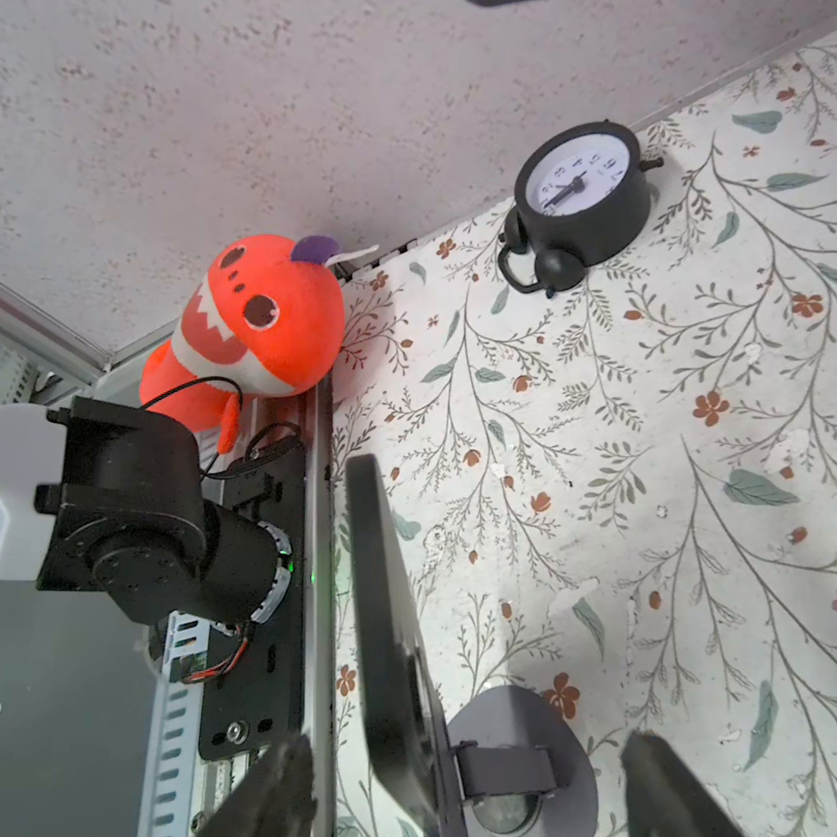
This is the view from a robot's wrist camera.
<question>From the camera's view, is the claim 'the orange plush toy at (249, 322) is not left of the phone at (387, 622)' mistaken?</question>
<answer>Yes</answer>
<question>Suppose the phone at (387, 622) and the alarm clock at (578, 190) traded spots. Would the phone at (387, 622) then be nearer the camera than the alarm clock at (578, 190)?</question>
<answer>No</answer>
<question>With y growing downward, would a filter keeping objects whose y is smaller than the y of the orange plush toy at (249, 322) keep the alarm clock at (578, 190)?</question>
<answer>Yes</answer>
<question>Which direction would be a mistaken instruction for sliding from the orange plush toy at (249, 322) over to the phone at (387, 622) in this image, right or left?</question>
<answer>Left</answer>
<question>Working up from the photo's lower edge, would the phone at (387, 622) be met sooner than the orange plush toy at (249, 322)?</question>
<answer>Yes</answer>
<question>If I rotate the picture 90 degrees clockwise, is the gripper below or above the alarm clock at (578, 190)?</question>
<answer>Above</answer>
